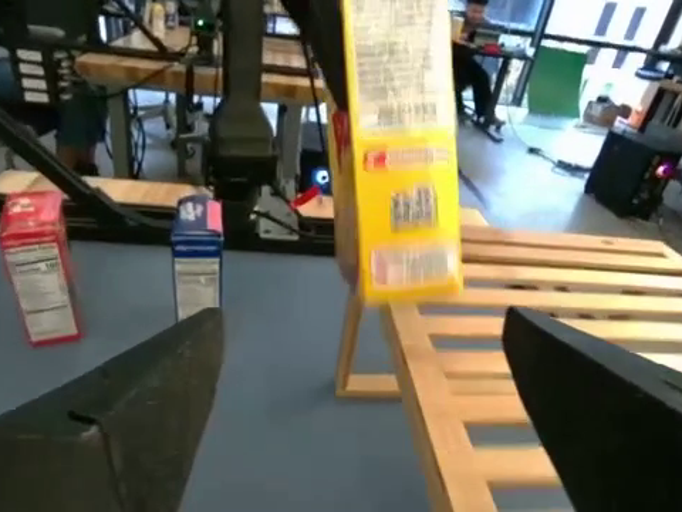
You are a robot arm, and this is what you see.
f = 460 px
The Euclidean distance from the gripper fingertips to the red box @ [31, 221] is 35.8 centimetres.
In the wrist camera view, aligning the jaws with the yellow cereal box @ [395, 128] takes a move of 1.3 centimetres to the right and 3.9 centimetres up.
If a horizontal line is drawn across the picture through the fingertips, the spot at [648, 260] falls above it.
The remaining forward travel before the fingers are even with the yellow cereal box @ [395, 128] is 8.0 centimetres.
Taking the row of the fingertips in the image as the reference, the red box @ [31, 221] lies above it.
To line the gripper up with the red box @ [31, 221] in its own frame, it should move 24.9 centimetres to the left and 4.8 centimetres down.
